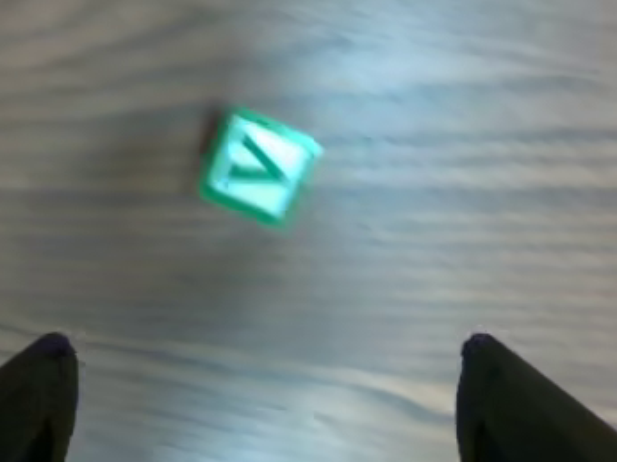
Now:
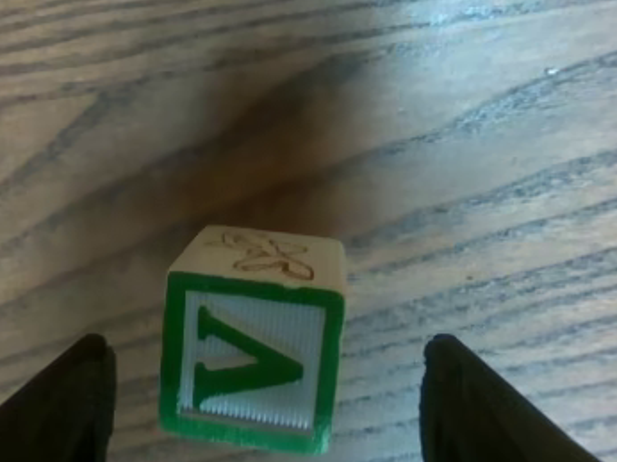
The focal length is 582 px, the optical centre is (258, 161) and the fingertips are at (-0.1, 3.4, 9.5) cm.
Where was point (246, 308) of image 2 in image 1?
[266, 136]
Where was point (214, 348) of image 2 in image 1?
[244, 155]
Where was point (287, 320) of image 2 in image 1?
[284, 149]
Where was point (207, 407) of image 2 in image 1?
[231, 187]
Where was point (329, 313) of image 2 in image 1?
[306, 151]
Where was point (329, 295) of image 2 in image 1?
[309, 142]
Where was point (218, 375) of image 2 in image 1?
[242, 170]
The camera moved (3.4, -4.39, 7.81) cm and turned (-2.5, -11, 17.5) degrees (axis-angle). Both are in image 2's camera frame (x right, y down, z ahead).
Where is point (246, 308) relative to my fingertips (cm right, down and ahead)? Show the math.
In image 1: (266, 136)
Lens distortion: small
With the camera's turn undone = (266, 136) rotated by (2.5, 11, -17.5) degrees = (366, 92)
Disparity in y = 92 − 308 = -216 px
Pixels from centre = 92 − 161 = -69 px
Depth = (focal length × move down − pixels from centre × move ahead) / disparity = (582 × (-4.39) − (-69) × 7.81) / (-216) = (-2554.98 − (-538.89)) / (-216) = -2016.09 / (-216) = 9.3 cm
Right of the camera = (x − centre x) × depth / focal length = (246 − 258) × 9.3 / 582 = -0.2 cm
Down from the camera = (y − centre y) × depth / focal length = (308 − 161) × 9.3 / 582 = 2.3 cm
From the fingertips = (right, down, depth) − fingertips = (-0.2, 2.3, 9.3) − (-0.1, 3.4, 9.5) = (-0.1, -1.1, -0.2) cm
Between the fingers? maybe
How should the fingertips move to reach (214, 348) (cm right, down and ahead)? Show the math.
In image 1: (244, 155)
Lens distortion: small
With the camera's turn undone = (244, 155) rotated by (2.5, 11, -17.5) degrees = (350, 117)
Disparity in y = 117 − 348 = -231 px
Pixels from centre = 117 − 161 = -44 px
Depth = (focal length × move down − pixels from centre × move ahead) / disparity = (582 × (-4.39) − (-44) × 7.81) / (-231) = (-2554.98 − (-343.64)) / (-231) = -2211.34 / (-231) = 9.6 cm
Right of the camera = (x − centre x) × depth / focal length = (214 − 258) × 9.6 / 582 = -0.7 cm
Down from the camera = (y − centre y) × depth / focal length = (348 − 161) × 9.6 / 582 = 3.1 cm
From the fingertips = (right, down, depth) − fingertips = (-0.7, 3.1, 9.6) − (-0.1, 3.4, 9.5) = (-0.6, -0.3, 0.1) cm
Between the fingers? yes
